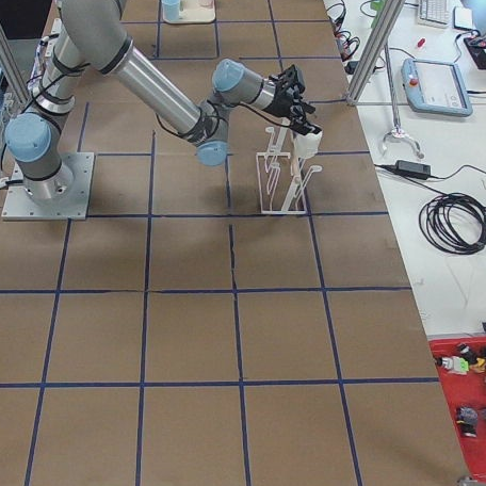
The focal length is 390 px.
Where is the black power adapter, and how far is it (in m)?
(419, 169), 1.332 m
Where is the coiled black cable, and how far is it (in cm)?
(437, 230), 122.7 cm
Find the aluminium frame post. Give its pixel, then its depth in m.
(392, 6), 1.100 m
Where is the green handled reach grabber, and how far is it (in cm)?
(397, 131), 141.9 cm
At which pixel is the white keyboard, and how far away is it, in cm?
(435, 7), 176.3 cm
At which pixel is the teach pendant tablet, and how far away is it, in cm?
(430, 86), 151.8 cm
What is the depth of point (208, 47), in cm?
157.0
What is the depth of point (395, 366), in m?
0.96
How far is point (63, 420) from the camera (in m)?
0.91
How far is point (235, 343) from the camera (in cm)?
99.0
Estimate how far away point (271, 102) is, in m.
1.01
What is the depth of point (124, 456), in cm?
87.1
